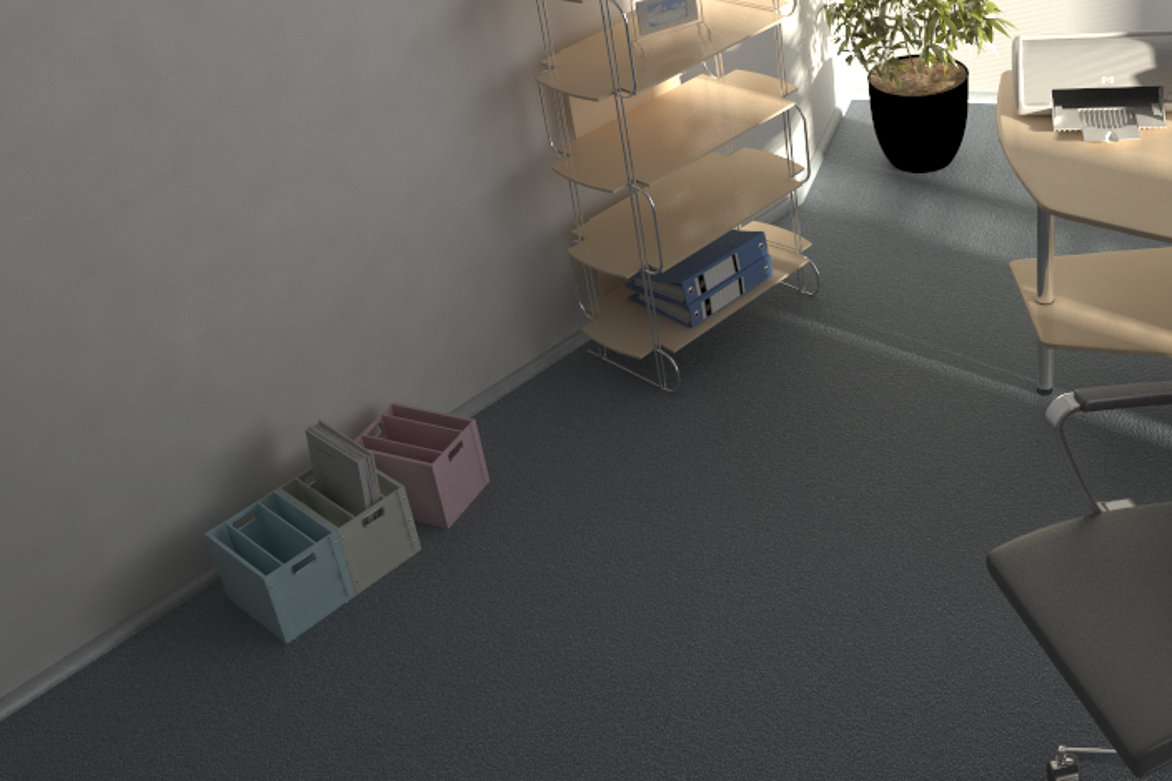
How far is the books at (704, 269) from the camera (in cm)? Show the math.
Edges: (657, 295), (764, 233)
Actual span ≈ 34.2 cm
Span in the image = √((764 − 657)² + (295 − 233)²) = 124 px
Focal length ≈ 1480 px
Depth = focal length × actual span ÷ span in the image = 1480 × 34.2 ÷ 124 = 408.2 cm
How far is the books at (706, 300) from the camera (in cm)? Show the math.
Edges: (658, 312), (773, 270)
Actual span ≈ 33.9 cm
Span in the image = √((773 − 658)² + (312 − 270)²) = 122 px
Depth = focal length × actual span ÷ span in the image = 1480 × 33.9 ÷ 122 = 411.2 cm
